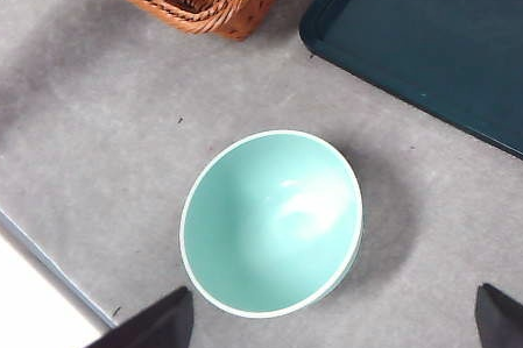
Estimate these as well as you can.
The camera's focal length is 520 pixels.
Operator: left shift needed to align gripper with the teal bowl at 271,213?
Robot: Yep
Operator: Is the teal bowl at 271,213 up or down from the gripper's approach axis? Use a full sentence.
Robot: To aim directly at the teal bowl at 271,213, the end effector must shift, in its own frame, down.
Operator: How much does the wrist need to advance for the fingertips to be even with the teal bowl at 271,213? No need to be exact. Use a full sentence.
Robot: The approach depth from the fingertips to the teal bowl at 271,213 is about 0.24 meters.
